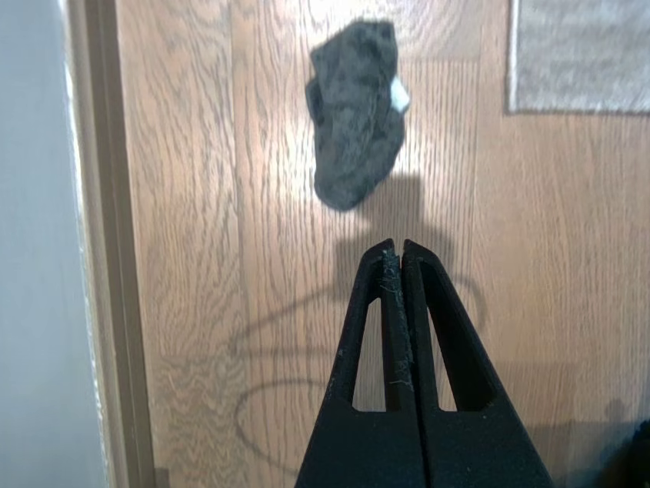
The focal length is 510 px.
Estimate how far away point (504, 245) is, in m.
0.550
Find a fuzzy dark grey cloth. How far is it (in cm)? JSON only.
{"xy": [357, 120], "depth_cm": 46.6}
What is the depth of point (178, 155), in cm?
53.3
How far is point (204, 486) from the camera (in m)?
0.612
